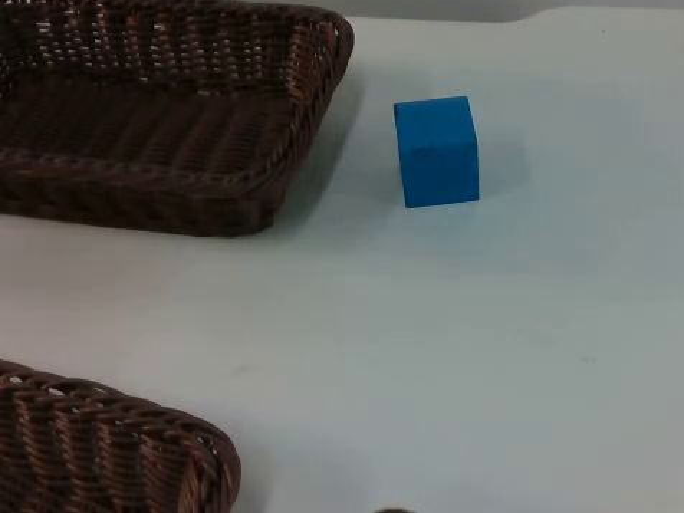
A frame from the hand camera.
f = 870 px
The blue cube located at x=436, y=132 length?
2.7 in
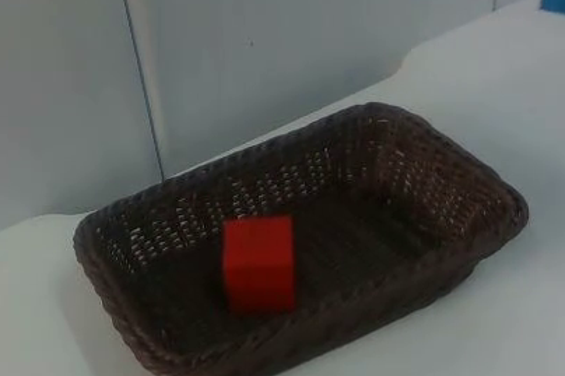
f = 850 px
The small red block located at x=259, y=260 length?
2.7 in
